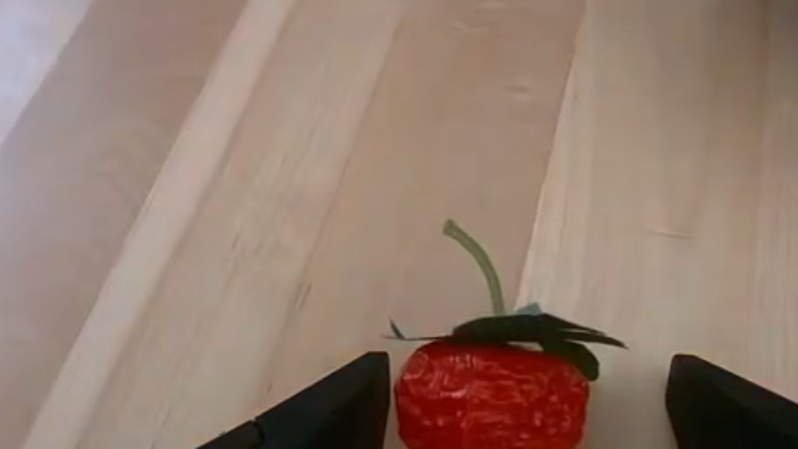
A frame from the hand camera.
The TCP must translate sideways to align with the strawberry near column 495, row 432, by 8 mm to the left.
